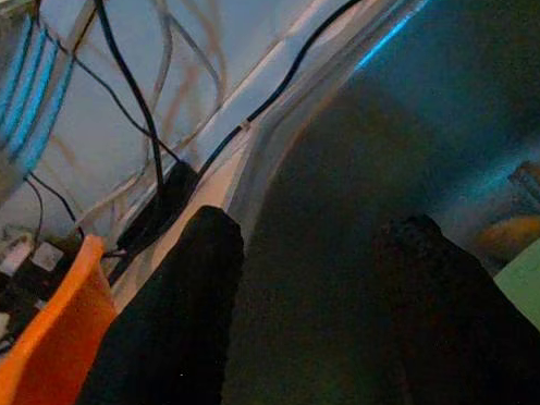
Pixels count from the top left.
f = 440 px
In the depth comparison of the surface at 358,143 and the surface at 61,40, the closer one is the surface at 358,143.
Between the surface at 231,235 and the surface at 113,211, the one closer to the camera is the surface at 231,235.
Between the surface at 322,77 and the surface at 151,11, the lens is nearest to the surface at 322,77.
